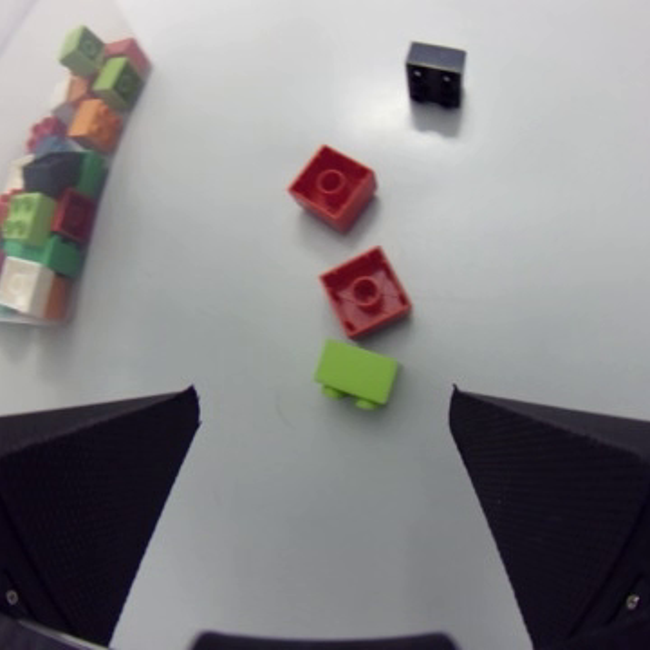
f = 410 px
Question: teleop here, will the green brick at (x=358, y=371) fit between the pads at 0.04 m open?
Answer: yes

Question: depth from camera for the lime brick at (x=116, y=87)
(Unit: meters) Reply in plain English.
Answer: In camera coordinates, the lime brick at (x=116, y=87) has a depth of 0.246 m.

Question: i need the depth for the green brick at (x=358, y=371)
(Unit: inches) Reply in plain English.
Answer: The camera sees the green brick at (x=358, y=371) at a depth of 6.5 in.

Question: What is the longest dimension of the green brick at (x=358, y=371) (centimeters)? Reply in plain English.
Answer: The true length of the green brick at (x=358, y=371), not its pixel size, is 3.0 cm.

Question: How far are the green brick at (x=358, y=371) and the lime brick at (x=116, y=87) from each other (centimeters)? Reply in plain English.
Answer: Between the green brick at (x=358, y=371) and the lime brick at (x=116, y=87), the distance is 26.1 cm.

